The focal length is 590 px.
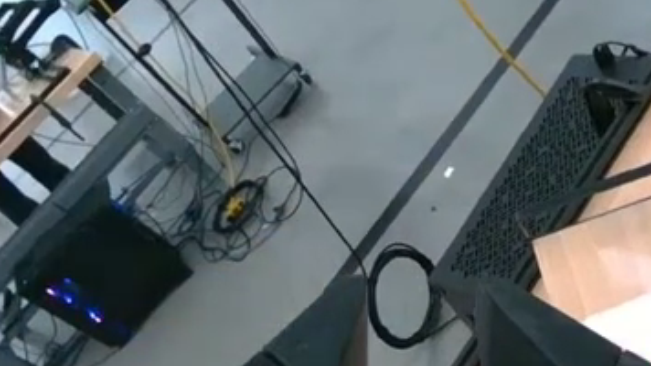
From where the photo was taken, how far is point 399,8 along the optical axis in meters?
3.013

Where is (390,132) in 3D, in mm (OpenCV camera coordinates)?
(268, -204, 2414)

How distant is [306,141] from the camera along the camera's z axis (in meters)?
2.712

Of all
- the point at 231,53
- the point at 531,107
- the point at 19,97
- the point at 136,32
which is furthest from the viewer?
the point at 231,53

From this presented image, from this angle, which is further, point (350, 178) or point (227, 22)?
point (227, 22)

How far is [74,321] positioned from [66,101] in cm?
86.9

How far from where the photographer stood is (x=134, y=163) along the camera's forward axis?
2.862 meters

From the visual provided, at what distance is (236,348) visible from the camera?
2.124m

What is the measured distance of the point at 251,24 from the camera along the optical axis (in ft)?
10.385

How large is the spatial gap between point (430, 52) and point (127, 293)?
1.652 meters

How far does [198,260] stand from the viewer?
2607mm

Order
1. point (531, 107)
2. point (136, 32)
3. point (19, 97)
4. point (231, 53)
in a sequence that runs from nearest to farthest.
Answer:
point (531, 107)
point (19, 97)
point (136, 32)
point (231, 53)

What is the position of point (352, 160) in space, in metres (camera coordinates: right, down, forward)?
(0.113, -0.093, 2.443)

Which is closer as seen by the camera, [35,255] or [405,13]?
[35,255]

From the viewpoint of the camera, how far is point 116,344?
2510 mm

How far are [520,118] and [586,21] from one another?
48.8cm

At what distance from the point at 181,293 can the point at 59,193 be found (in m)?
0.630

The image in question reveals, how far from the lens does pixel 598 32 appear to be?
2078mm

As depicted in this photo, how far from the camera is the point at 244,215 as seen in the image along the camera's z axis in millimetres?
2628

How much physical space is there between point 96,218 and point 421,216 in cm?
126.5

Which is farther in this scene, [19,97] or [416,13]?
[416,13]

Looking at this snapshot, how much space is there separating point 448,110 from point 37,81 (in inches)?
64.77

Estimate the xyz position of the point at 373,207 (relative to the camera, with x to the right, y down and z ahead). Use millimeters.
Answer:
(182, 92, 2181)
